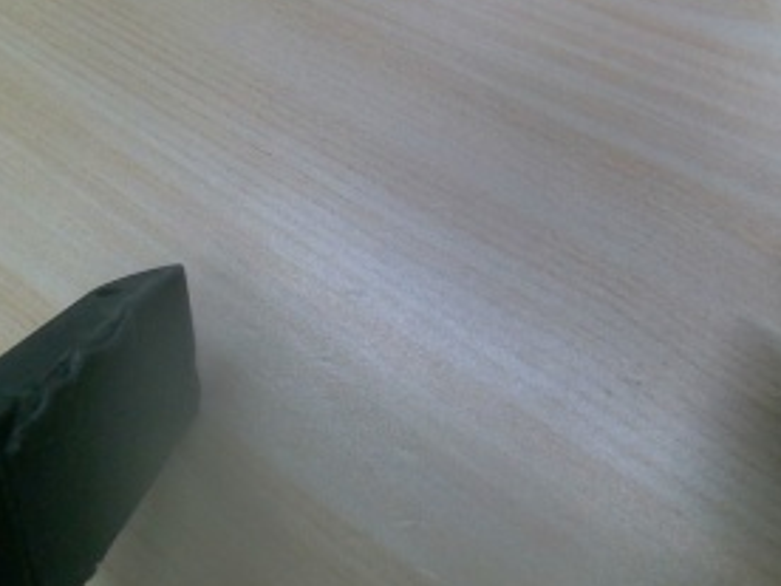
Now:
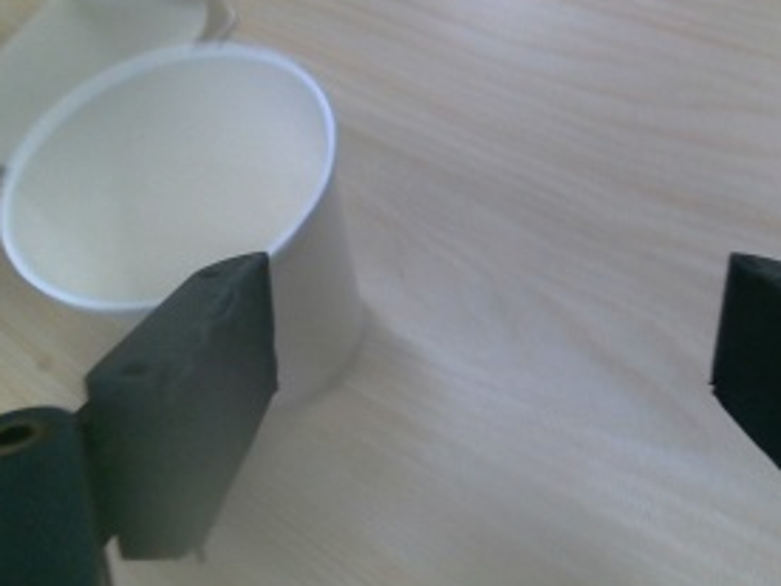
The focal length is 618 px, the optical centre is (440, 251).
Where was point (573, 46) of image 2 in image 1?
out of view
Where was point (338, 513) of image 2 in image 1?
[269, 86]
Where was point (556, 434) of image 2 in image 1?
[567, 25]
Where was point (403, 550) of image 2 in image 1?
[357, 126]
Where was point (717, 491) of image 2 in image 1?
[771, 88]
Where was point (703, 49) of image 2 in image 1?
out of view
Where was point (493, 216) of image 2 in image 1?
out of view
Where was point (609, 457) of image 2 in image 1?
[635, 50]
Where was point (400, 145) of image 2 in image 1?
out of view
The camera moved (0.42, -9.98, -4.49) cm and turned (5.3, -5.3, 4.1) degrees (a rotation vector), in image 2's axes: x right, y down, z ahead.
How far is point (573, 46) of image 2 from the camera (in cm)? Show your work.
Same point in image 1: out of view, so can't triangulate
Depth by eye ≈ 27.7 cm
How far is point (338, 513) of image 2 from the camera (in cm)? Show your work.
Same point in image 1: (269, 86)
Lens distortion: small
Corrected for the turn = (269, 86) rotated by (-5.3, 5.3, -4.1) degrees = (323, 159)
Parallax in y = 159 - 513 = -354 px
Pixels from centre = 159 - 251 = -92 px
Depth = (focal length · move down - pixels from centre · move ahead) / parallax = (618 · (-9.98) - (-92) · (-4.49)) / (-354) = (-6167.64 - 413.08) / (-354) = -6580.72 / (-354) = 18.6 cm
